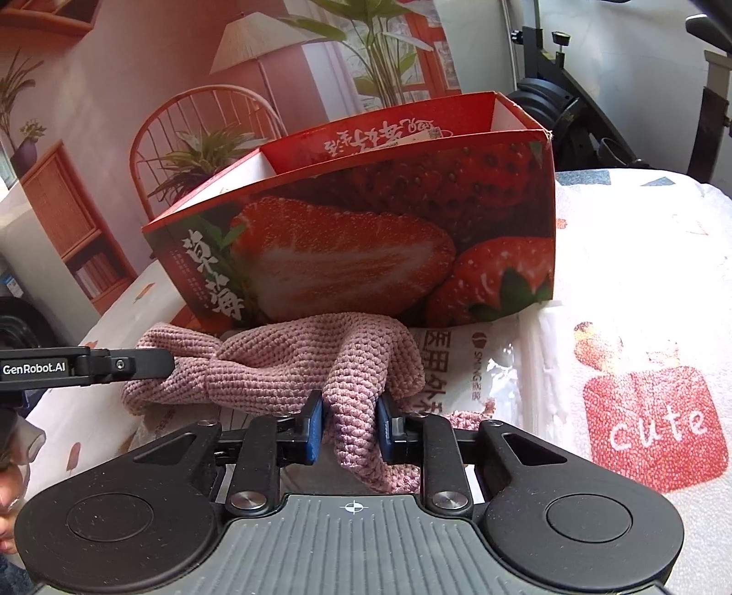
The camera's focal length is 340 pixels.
Input: How far is the point at <642, 284> from the point at <126, 428> (inches)? Roughly is fine. Write numbers in words.
Output: eighteen inches
Input: How far does the point at <126, 428> lie from the point of view of this shot (inches)? Roughly is fine. Write numbers in words.
Output: ten inches
Input: Give me the depth of the point at <642, 284>. Use inches. Roughly is fine. Write numbers in words.
Output: eight inches
Input: Tell me if the point at <643, 339> is nearer to the camera than 3.1 inches. Return a boolean.
Output: false
Input: Along the viewing direction, how far away is the point at <206, 432> (inches)? Roughly is fine. Write numbers in words.
Output: three inches
Input: What depth does the camera see the point at <470, 121> at (inches)? Roughly is fine. Write numbers in words.
Output: twelve inches
Input: how far away is the point at <108, 357> from the camera in this shot
Use inches. Roughly is fine. Write numbers in words.
Output: six inches
